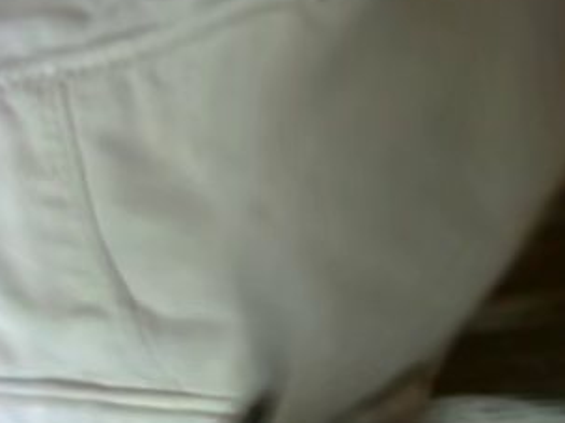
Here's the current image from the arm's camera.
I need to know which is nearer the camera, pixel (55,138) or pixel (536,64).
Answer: pixel (536,64)
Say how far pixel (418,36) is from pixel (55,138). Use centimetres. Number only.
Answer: 5.6
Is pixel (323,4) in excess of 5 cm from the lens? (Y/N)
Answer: Y.
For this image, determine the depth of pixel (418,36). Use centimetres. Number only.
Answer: 7.4
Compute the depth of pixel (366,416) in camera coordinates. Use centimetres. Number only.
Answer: 7.9
